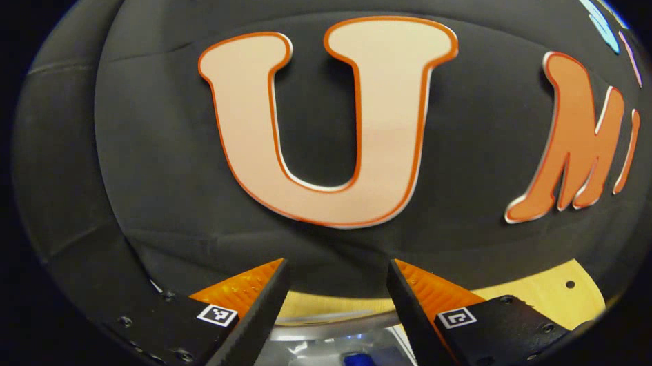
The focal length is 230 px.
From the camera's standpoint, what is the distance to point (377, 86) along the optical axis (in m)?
0.226

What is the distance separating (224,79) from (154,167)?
0.243 m

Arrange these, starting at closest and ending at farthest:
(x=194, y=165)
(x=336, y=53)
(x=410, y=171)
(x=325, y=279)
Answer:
(x=336, y=53)
(x=410, y=171)
(x=194, y=165)
(x=325, y=279)

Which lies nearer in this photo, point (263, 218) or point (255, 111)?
point (255, 111)

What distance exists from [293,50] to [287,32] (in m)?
0.035

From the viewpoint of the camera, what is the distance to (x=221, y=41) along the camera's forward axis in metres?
0.244

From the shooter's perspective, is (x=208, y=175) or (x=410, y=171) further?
(x=208, y=175)

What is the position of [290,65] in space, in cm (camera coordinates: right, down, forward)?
(-4.9, -17.3, 24.7)

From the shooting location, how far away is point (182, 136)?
328mm

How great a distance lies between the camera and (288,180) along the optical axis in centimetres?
32.6

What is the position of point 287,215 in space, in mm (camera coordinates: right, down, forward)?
(-64, 62, 359)

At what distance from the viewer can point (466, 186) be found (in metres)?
0.268

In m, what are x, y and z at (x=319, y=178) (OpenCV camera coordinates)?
(-0.009, -0.008, 0.314)

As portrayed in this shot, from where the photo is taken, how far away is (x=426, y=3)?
168 millimetres

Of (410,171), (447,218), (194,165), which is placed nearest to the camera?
(410,171)

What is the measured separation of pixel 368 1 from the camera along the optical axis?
0.186m

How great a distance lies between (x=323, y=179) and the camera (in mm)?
314

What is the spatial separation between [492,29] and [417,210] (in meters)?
0.318

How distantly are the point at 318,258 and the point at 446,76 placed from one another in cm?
39.8

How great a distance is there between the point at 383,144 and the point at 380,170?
0.040 metres

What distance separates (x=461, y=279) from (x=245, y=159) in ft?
1.726

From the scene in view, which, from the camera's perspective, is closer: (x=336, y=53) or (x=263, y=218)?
(x=336, y=53)

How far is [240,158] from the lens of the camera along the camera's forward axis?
332 millimetres
